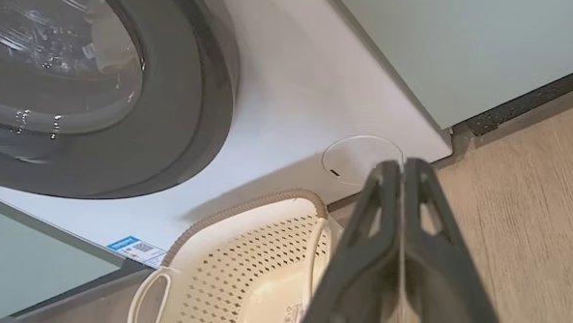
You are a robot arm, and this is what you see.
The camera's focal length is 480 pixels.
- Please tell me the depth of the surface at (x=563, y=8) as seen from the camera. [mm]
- 414 millimetres
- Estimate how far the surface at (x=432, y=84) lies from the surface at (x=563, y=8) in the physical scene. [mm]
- 162 millimetres
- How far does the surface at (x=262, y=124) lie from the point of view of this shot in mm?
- 591 millimetres
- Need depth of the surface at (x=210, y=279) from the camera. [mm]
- 738 millimetres
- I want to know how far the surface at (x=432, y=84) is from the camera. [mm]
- 512 millimetres
